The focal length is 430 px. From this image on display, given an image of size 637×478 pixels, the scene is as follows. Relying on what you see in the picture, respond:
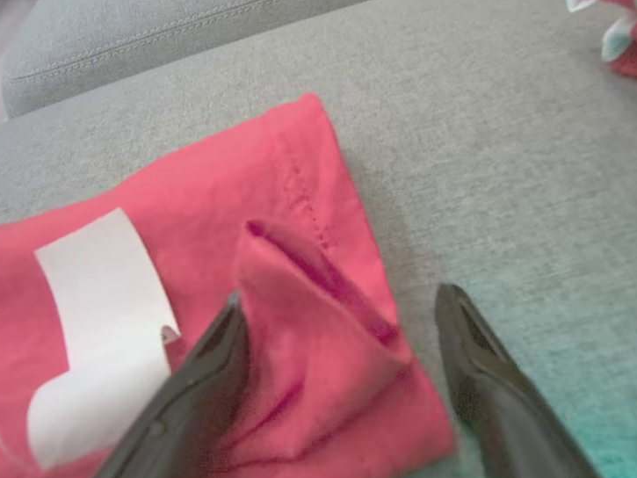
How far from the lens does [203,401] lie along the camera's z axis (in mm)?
76

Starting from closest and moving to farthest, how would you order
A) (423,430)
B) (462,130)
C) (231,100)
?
(423,430) < (462,130) < (231,100)

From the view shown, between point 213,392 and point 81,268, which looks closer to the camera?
point 213,392

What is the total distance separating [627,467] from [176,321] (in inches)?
3.74

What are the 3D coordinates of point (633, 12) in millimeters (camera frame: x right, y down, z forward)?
(90, -65, 120)

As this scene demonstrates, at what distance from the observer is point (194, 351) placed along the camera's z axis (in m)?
0.087

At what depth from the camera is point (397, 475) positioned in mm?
76

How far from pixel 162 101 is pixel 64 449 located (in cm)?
16.3

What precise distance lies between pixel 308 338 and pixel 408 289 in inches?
1.14

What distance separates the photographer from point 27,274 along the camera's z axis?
0.111 metres

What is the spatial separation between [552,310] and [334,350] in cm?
4.9

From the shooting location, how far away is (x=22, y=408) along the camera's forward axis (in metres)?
0.089

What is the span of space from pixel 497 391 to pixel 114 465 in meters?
0.063

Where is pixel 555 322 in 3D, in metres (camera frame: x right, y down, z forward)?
(0.051, 0.018, 0.089)

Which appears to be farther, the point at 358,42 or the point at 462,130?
the point at 358,42

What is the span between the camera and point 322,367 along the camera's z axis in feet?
0.270

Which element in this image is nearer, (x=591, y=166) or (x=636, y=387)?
(x=636, y=387)

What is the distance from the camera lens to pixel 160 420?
72mm

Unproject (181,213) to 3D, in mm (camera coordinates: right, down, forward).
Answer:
(-34, -6, 111)

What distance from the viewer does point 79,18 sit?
415 mm

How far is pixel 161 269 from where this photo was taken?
107 millimetres

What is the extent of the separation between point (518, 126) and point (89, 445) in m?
0.137

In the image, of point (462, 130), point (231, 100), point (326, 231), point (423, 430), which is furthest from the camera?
point (231, 100)
